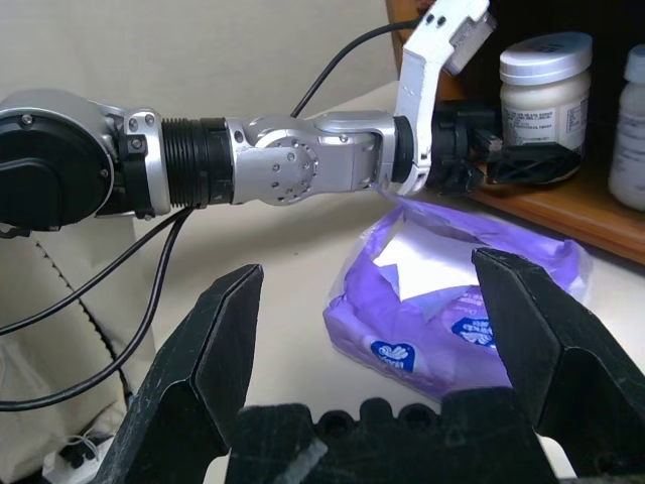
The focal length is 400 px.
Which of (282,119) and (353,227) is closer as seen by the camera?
(282,119)

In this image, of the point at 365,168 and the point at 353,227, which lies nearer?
the point at 365,168

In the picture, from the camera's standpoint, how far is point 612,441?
61 mm

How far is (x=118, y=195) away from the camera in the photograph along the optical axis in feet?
0.749

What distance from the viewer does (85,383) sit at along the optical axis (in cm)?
22.7

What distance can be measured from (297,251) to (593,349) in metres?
0.283

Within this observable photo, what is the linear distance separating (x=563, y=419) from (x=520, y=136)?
9.27 inches

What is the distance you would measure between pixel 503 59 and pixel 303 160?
0.463 ft

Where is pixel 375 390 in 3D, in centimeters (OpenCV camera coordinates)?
(2.8, 7.6, 20.2)

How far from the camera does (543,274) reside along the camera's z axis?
85 mm

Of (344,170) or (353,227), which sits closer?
(344,170)

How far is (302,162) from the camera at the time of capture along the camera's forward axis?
0.821 feet

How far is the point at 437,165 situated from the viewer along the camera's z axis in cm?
26.8

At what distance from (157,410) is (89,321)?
1091 millimetres

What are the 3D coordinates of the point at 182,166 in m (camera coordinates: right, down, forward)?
(-0.080, -0.043, 0.232)

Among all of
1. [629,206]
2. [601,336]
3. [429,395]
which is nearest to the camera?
[601,336]

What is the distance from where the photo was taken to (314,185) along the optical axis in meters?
0.267

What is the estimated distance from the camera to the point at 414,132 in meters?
0.256

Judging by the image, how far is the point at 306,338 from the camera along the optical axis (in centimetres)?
24.5

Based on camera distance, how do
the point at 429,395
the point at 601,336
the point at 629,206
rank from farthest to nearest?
the point at 629,206
the point at 429,395
the point at 601,336

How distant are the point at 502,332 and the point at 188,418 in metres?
0.070

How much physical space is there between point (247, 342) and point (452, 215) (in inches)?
6.84

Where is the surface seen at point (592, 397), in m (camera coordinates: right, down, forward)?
(0.045, 0.026, 0.065)
